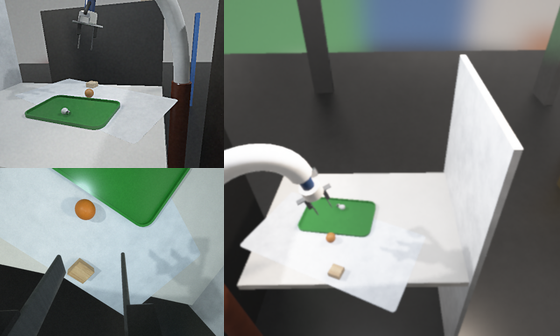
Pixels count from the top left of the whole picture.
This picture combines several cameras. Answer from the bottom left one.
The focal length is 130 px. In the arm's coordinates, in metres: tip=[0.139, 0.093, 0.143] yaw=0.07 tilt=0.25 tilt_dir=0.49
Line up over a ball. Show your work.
Ball: at (85, 209)
Going straight down, the gripper lands at: (86, 219)
Gap right in the image ≈ 0.000 m
Gap up in the image ≈ 0.021 m
Image right, in the arm's axes = (cos(yaw), sin(yaw)) = (cos(0.07), sin(0.07)) = (0.998, 0.070)
Image up, in the arm's axes = (-sin(yaw), cos(yaw)) = (-0.070, 0.998)
Move = gap right · image right + gap up · image up = 0.000 · (0.998, 0.070) + 0.021 · (-0.070, 0.998) = (-0.001, 0.021) m
Goal = tip + move = (0.139, 0.093) + (-0.001, 0.021) = (0.138, 0.114) m
Distance to move = √((-0.001)² + 0.021²) = 0.021 m
Lined up already (within 0.02 m)? 0.021 ≥ 0.02, so no
